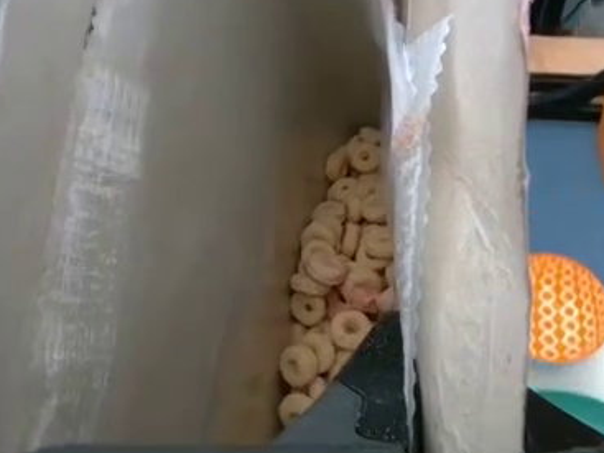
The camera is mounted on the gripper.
ok so the surface at (379, 422) and the surface at (576, 73), which one is further away from the camera in this shot the surface at (576, 73)
The surface at (590, 107) and the surface at (596, 256): which one is nearer to the camera? the surface at (596, 256)
Kindly provide the distance between the surface at (593, 445) and the surface at (596, 256). Use inches. approximately 24.8 in
In three-dimensional space, how far apart are the surface at (568, 328) and the surface at (590, 107), in inches? approximately 15.1 in
I'd like the distance from the camera to the surface at (568, 328). Use inches. approximately 19.3 in
Can you measure the surface at (576, 73) to the surface at (598, 272), in inches? approximately 13.9 in
